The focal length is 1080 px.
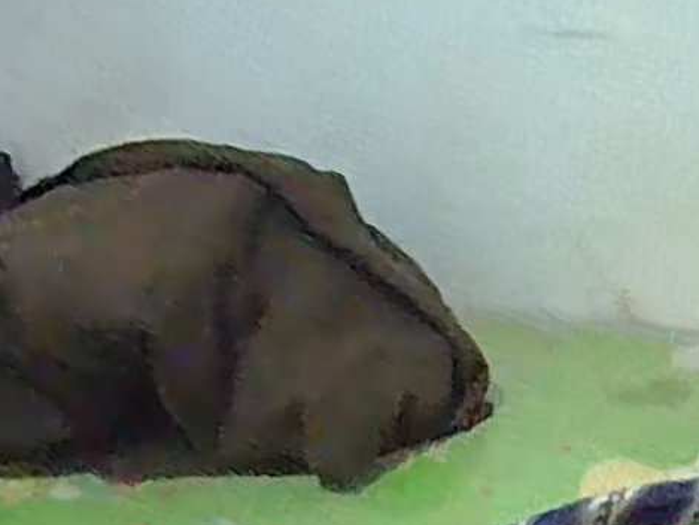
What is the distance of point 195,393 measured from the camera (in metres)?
1.29

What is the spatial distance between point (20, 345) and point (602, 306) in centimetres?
89.5

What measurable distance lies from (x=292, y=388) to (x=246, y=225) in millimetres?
224

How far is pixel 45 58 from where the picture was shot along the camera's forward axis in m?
1.51

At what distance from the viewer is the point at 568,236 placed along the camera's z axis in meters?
1.69

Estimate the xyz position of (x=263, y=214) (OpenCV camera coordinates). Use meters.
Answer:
(-0.110, -0.062, 1.400)

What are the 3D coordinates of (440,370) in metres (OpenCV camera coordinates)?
(0.115, 0.137, 1.356)

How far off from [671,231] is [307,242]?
60.4 centimetres

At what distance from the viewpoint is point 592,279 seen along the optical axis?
1.69 m

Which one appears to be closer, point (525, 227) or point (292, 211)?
point (292, 211)

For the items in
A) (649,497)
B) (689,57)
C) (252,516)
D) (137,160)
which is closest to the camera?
(649,497)

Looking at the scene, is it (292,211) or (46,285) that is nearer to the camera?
(46,285)

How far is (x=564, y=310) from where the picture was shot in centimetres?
171.4

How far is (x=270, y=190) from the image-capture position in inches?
55.56

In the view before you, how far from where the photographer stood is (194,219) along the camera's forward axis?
1.36 metres

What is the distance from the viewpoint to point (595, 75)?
1.60 meters

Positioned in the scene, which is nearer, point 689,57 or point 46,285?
point 46,285

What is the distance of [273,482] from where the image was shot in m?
1.26

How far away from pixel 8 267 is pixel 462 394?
56.6 cm

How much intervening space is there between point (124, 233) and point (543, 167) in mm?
677

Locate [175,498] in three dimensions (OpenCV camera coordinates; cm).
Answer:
(-19.6, 26.7, 123.2)

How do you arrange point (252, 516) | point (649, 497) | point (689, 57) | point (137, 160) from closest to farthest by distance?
point (649, 497), point (252, 516), point (137, 160), point (689, 57)

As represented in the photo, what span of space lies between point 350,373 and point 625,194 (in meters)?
0.59
